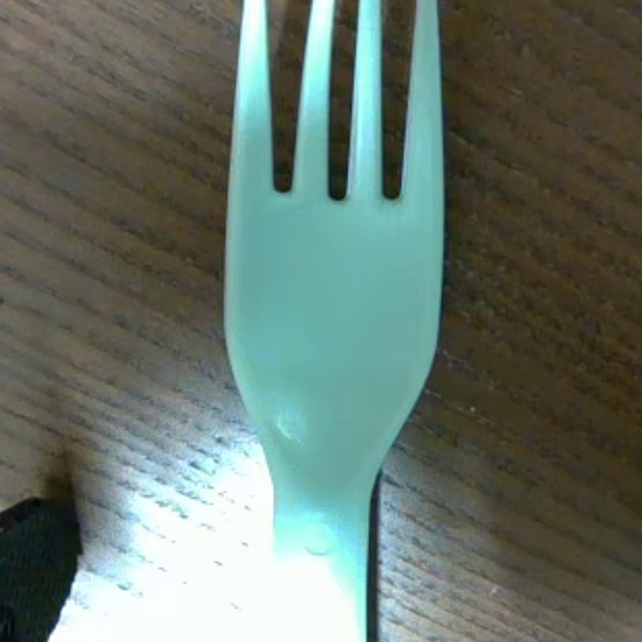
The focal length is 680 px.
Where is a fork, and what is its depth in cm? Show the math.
Pixel: (336, 259)
Edges: (226, 312), (437, 321)
Span in the image = sqrt((437 - 226)**2 + (321 - 312)**2) = 211 px
True span ~ 2.6 cm
Depth = focal length * true span / span in the image = 680 * 2.6 / 211 = 8.4 cm
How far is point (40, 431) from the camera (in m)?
0.09
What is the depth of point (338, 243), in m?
0.08
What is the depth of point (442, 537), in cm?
9.7
